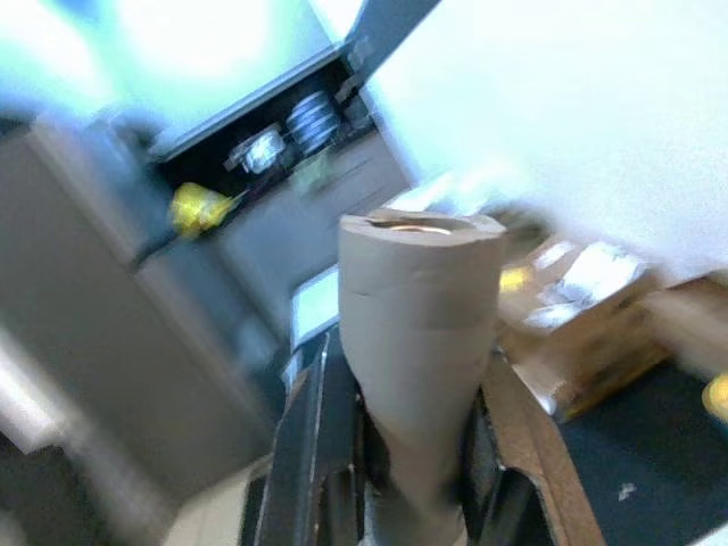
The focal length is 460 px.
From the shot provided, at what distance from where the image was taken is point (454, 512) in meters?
0.082

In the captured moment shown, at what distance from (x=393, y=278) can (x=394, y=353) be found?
0.012 metres

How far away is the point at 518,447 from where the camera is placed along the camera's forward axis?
0.067 m

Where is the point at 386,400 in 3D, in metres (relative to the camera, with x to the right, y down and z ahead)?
(0.003, 0.021, 0.072)

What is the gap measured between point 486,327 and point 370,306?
1.7cm

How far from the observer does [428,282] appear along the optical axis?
0.062 m

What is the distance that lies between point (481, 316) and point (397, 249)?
16mm

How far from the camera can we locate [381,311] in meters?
0.066

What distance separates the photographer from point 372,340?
68mm

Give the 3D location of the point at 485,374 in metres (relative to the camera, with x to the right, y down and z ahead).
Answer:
(0.018, 0.017, 0.070)

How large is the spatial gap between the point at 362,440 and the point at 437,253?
0.032 meters

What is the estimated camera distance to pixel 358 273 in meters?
0.067

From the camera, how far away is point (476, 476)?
7.3 cm

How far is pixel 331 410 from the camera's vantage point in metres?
0.070

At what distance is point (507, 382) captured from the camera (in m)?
0.070

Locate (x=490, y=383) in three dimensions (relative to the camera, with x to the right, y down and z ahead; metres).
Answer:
(0.019, 0.018, 0.070)
